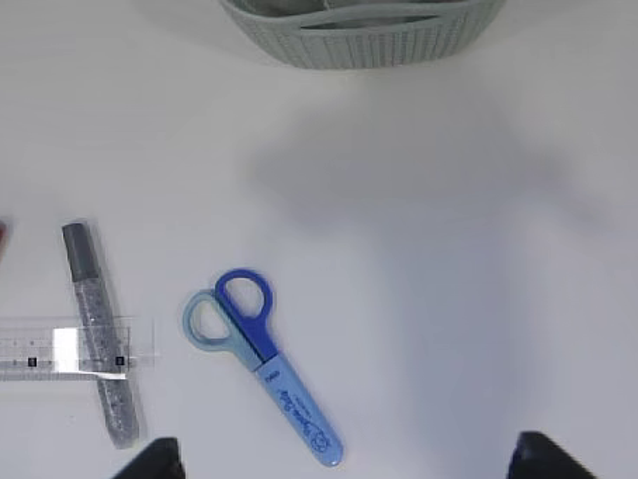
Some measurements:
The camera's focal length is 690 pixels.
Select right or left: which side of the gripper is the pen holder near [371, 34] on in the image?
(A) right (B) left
A
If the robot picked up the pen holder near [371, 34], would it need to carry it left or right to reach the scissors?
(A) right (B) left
B
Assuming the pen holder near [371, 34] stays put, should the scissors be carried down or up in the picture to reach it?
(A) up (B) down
A
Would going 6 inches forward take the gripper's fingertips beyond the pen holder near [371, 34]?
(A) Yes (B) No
B
